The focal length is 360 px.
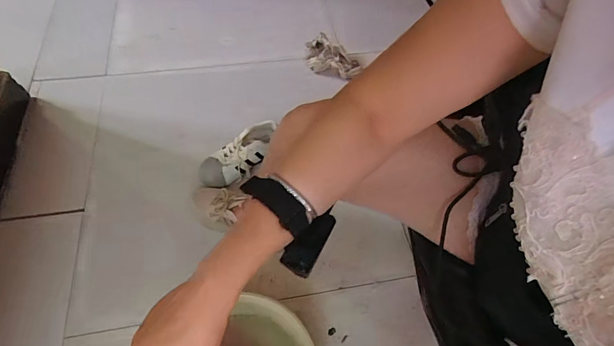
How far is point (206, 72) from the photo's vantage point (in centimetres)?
116.1

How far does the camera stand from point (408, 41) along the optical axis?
318 millimetres

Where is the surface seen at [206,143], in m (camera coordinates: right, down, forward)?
(-0.288, -0.084, 1.025)

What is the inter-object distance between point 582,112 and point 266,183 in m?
0.246

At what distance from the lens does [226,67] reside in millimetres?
1176

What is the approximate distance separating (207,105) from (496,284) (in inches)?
35.82

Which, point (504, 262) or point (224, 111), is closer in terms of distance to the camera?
point (504, 262)

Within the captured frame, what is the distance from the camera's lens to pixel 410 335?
76.7cm

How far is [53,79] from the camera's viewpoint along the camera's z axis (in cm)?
112.5

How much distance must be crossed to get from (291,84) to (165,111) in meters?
0.393

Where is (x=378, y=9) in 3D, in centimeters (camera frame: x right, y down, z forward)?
(30.5, -69.6, 151.7)

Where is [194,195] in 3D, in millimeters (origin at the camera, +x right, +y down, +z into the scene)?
(-283, 56, 897)

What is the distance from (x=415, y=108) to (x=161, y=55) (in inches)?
42.41

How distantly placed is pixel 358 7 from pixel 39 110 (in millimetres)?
1197

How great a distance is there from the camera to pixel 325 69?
113.2 centimetres

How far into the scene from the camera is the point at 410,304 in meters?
0.799

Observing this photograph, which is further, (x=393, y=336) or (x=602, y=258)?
(x=393, y=336)

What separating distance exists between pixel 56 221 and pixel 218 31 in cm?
80.1

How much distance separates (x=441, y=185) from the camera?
1.428ft

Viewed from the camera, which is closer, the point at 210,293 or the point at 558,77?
the point at 558,77

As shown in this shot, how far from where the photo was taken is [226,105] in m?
1.113

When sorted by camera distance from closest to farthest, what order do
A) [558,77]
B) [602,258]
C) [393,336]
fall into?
1. [558,77]
2. [602,258]
3. [393,336]

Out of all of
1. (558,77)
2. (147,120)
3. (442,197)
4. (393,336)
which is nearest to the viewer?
(558,77)
